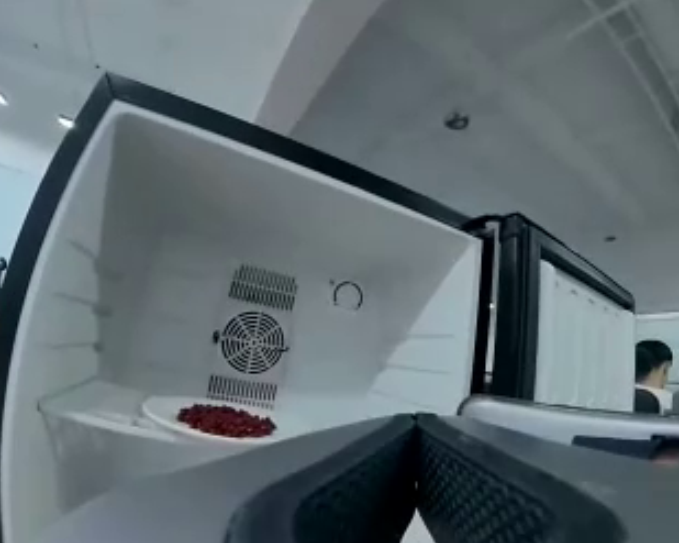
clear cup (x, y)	Not in this picture
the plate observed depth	10.8 inches
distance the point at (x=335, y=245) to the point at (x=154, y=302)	9.2 inches
